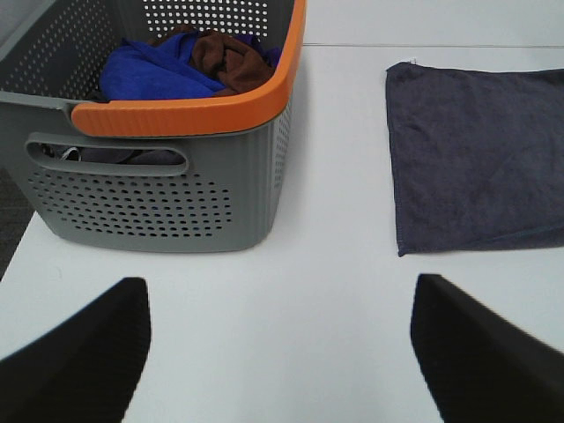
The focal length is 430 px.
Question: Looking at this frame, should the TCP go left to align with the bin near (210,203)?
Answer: Yes

